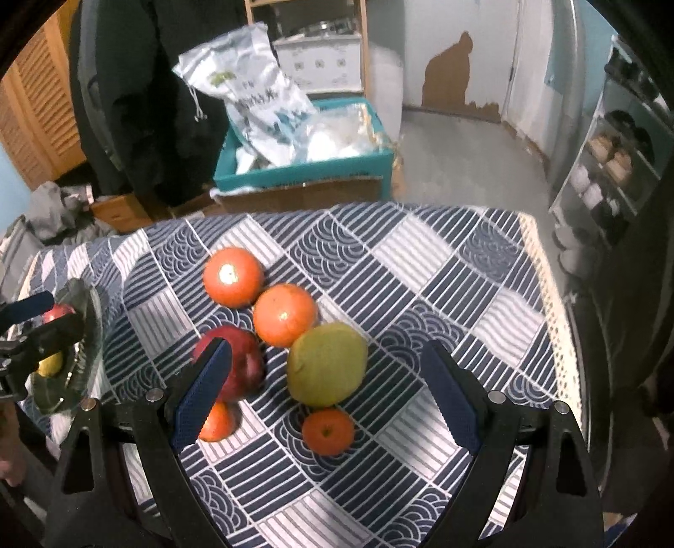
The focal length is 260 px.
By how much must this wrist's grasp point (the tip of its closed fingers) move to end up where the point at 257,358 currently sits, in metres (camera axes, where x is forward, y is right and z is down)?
(0.095, -0.064, 0.041)

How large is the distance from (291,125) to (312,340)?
17.89 inches

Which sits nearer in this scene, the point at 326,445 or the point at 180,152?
the point at 326,445

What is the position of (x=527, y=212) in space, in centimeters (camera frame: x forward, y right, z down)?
(81.1, 82.7, -24.9)

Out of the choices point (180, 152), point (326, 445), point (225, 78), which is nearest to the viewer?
point (326, 445)

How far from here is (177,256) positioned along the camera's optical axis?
0.324 metres

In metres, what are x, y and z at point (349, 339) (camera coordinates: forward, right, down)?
(0.211, 0.019, 0.056)

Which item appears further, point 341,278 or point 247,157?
point 247,157

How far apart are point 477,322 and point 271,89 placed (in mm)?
595

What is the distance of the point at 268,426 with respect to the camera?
8.59 inches

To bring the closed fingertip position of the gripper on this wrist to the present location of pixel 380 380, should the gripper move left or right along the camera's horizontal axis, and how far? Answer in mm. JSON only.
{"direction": "right", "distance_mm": 52}

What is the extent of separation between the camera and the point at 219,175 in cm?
46.2

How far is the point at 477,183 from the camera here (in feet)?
2.989

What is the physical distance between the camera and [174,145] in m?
0.546

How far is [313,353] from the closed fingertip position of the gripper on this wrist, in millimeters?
77

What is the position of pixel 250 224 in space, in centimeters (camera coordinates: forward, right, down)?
(32.2, -9.7, -6.3)

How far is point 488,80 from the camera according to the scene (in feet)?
3.284

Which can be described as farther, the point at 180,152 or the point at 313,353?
the point at 180,152

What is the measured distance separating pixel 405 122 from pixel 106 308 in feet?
4.854

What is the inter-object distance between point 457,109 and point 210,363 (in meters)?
1.775

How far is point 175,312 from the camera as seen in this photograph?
28.6 cm

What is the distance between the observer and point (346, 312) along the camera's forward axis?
10.97 inches

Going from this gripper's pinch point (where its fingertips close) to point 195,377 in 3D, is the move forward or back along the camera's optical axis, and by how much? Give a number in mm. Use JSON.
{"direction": "back", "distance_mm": 49}

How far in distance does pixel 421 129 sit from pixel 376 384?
134.7 cm

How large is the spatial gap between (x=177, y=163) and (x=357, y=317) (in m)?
0.653

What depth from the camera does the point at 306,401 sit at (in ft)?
0.649

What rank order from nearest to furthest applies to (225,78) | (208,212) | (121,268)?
(121,268)
(225,78)
(208,212)
